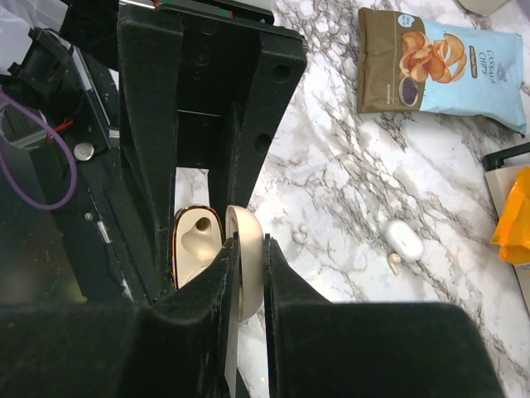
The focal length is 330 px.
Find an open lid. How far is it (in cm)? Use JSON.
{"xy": [246, 249], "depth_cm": 13.9}
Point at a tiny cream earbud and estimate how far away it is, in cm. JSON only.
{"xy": [300, 235], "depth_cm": 49.0}
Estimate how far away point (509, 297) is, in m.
0.49
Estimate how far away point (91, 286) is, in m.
0.46
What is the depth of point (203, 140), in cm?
18.3
